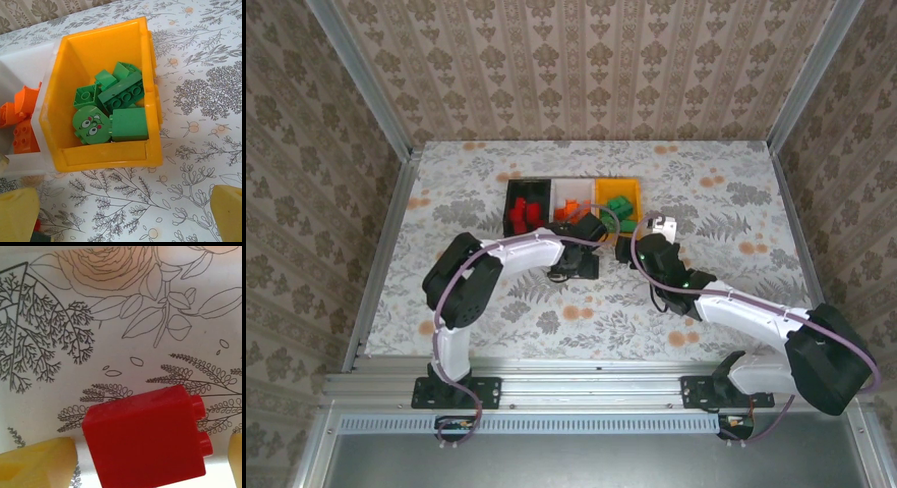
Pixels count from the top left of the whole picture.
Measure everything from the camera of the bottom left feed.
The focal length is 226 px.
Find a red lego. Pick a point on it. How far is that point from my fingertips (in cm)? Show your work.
Where the fingertips would meet: pixel (150, 444), depth ≈ 9.4 cm
Red lego: pixel (144, 449), depth ≈ 7.7 cm
Forward = object depth − fingertip depth = 7.7 − 9.4 = -1.7 cm
Right of the fingertips ≈ -0.2 cm
Down from the fingertips ≈ -0.5 cm
Straight-line distance = √(forward² + right² + down²) = √((-1.7)² + (-0.2)² + (-0.5)²) = 1.8 cm
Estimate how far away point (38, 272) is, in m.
0.079
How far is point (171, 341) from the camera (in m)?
0.086
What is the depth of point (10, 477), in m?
0.072
